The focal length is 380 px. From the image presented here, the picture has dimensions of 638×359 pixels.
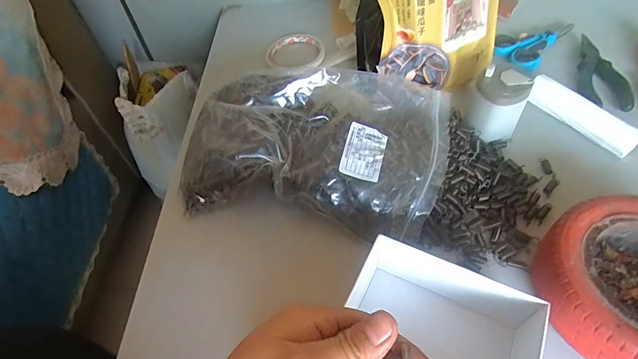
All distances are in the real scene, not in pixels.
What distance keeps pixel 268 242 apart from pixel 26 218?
1.307 ft

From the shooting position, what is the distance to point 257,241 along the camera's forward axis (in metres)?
0.411

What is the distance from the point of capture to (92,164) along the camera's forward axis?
0.705 m

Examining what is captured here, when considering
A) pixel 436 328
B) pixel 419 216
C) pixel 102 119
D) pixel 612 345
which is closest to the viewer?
pixel 612 345

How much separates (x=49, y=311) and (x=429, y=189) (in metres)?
0.656

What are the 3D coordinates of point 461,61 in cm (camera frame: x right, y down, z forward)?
(17.3, -14.4, 46.5)

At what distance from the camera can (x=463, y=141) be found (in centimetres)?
42.3

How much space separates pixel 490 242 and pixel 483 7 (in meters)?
0.267

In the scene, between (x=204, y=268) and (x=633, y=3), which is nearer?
(x=204, y=268)

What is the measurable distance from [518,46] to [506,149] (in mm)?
186

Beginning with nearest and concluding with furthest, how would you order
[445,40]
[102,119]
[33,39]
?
[445,40] → [33,39] → [102,119]

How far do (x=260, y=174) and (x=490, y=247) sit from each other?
0.790ft

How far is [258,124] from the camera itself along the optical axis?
0.401 metres

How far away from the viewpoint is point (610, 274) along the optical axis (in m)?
0.339

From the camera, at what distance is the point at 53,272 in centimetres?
63.7

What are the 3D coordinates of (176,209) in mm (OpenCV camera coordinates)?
(-159, 34, 425)

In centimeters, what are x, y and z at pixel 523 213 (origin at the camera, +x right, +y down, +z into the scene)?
(21.1, 3.6, 39.5)

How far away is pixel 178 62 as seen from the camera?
2.577 ft

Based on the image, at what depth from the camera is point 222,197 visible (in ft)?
1.354

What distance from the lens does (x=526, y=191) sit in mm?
409

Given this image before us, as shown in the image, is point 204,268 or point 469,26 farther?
point 469,26

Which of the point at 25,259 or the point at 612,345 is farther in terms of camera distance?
the point at 25,259

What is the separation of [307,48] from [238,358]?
0.489 m
